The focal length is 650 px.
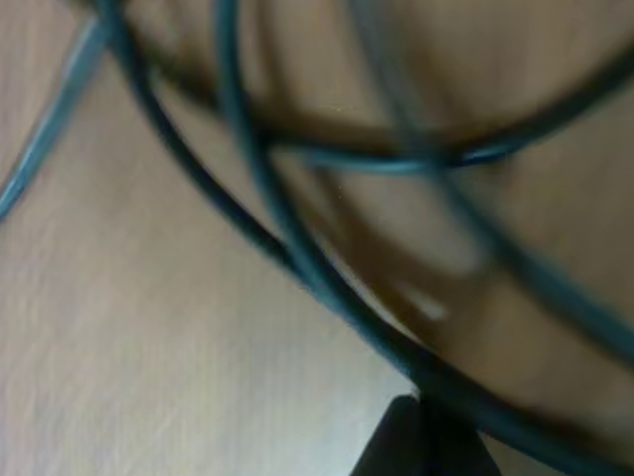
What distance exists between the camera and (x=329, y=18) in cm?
9.0

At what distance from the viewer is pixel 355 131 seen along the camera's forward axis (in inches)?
3.60

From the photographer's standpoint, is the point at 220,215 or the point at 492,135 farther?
the point at 220,215

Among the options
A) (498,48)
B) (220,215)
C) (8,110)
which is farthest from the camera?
(8,110)

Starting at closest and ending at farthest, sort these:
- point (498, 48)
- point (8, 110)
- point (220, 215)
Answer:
point (498, 48) < point (220, 215) < point (8, 110)

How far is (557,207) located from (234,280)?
56 millimetres

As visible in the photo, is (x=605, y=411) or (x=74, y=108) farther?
(x=74, y=108)

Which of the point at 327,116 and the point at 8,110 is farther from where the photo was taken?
the point at 8,110

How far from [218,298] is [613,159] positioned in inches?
2.74

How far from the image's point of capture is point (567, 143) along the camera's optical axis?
0.075 metres

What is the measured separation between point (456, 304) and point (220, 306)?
44 millimetres

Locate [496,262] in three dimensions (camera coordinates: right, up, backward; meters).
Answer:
(0.024, -0.003, -0.084)

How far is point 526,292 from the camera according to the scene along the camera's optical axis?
82 millimetres

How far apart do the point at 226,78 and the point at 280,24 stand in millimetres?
12

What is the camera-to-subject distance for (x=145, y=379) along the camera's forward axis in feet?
0.428

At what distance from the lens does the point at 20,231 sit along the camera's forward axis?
0.468ft

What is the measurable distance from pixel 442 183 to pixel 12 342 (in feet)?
0.356

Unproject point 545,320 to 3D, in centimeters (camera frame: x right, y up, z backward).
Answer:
(3.0, -1.1, -8.1)

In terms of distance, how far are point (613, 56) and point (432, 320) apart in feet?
0.142

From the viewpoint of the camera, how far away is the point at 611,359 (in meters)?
0.078

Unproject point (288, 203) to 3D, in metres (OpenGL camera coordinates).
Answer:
(-0.004, 0.005, -0.101)

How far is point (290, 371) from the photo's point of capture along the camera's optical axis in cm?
10.9

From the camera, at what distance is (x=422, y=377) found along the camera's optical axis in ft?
0.298
